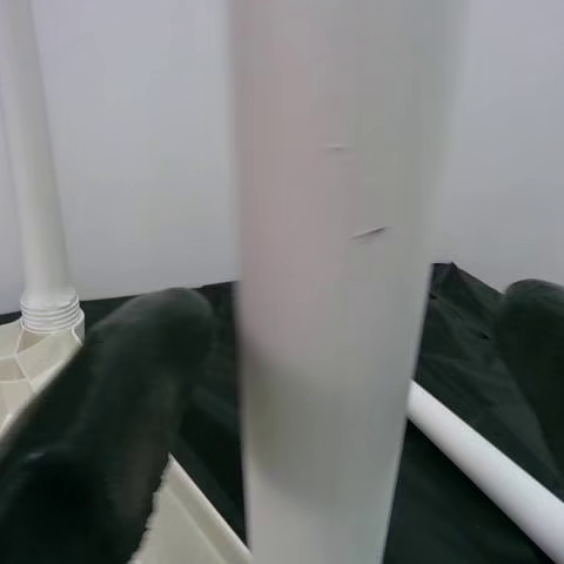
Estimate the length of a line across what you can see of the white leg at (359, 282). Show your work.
Actual size ≈ 3.6 cm
Edges: (239, 282), (427, 282)
Size in the image = 427 − 239 = 188 px
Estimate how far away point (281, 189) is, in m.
0.07
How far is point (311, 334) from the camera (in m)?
0.09
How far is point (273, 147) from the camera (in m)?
0.07
